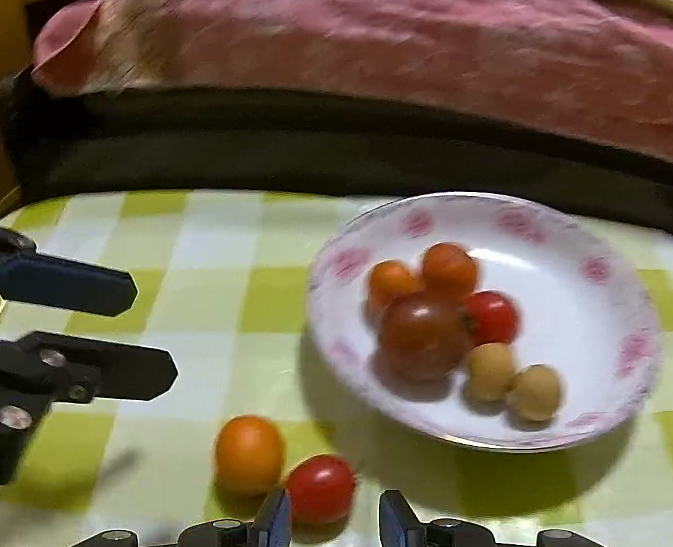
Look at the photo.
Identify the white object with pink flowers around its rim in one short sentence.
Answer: It is a shallow dish holding several small round items.
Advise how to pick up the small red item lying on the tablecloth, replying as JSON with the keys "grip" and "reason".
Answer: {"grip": "close gently around its sides with light force", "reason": "it looks like a soft fruit that could bruise or split"}
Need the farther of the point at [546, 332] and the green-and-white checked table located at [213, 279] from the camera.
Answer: Farther: the green-and-white checked table located at [213, 279]
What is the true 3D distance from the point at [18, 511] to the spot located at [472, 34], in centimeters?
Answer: About 37.5 centimeters.
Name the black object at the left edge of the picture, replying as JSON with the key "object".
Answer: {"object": "robot gripper"}
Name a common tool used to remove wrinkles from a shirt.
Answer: A clothes iron
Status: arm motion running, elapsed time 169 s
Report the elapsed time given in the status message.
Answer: 169 s
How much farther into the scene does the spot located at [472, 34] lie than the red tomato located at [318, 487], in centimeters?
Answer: Around 12.1 centimeters, I think.
